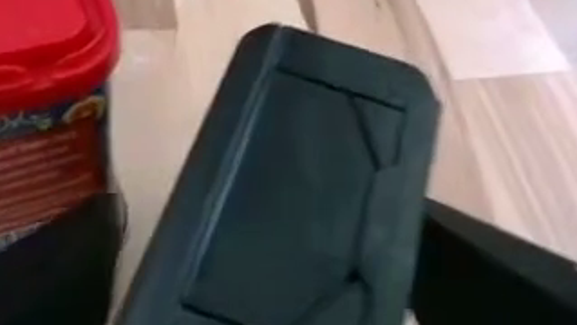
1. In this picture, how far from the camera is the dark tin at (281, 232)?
7.5 cm
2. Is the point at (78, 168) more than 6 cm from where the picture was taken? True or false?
true
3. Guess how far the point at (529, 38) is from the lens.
22.8 cm
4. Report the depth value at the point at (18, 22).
8.3 cm
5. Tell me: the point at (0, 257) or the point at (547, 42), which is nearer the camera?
the point at (0, 257)
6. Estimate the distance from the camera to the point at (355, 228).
7.8 cm
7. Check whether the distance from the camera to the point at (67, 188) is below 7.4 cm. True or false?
false
